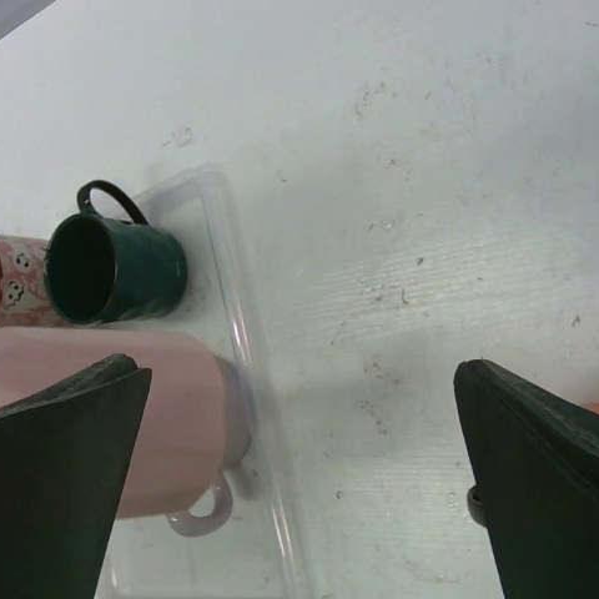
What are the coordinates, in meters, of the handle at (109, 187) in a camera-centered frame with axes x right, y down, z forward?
(-0.173, -0.096, 0.467)
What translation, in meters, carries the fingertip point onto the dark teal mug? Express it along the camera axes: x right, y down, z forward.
(-0.142, -0.051, 0.257)
